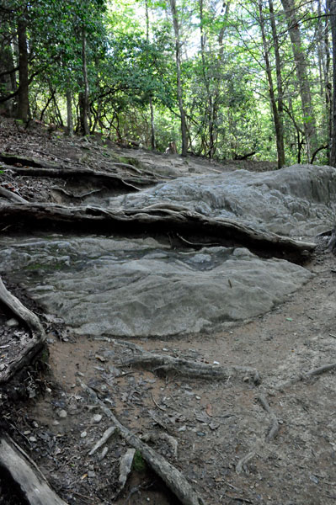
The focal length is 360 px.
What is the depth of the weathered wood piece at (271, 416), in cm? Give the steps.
Endpoints: (261, 393), (271, 439)
True span ≈ 36.3 cm
Span in the image = √((271 - 261)² + (439 - 393)²) = 47 px
Depth = focal length · true span / span in the image = 360 · 36.3 / 47 = 278.0 cm
